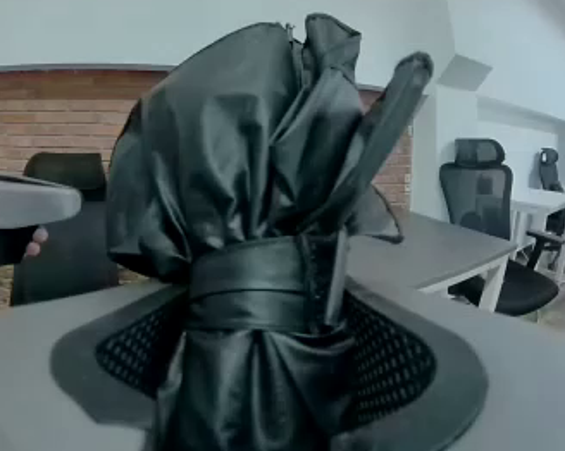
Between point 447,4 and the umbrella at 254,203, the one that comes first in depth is the umbrella at 254,203.
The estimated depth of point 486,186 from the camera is 126.8 cm.
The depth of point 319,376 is 9.4 cm.
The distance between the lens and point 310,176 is 9.0 cm.
